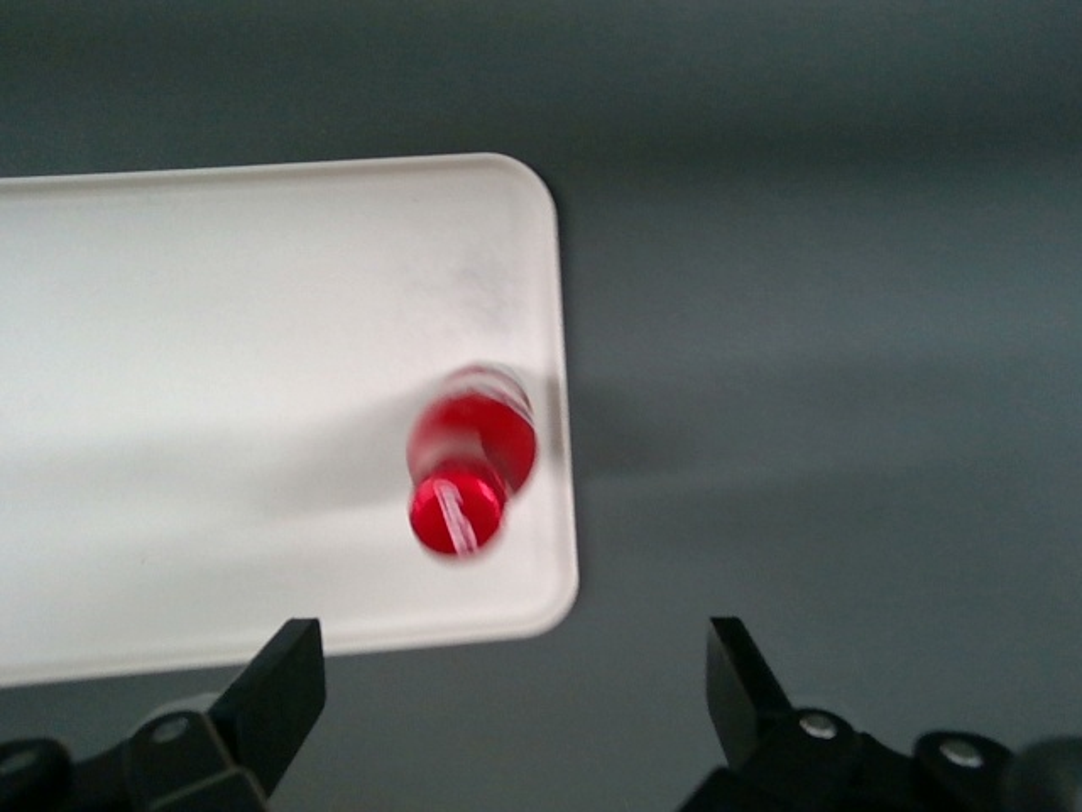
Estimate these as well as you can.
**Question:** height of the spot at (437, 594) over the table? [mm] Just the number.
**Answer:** 0

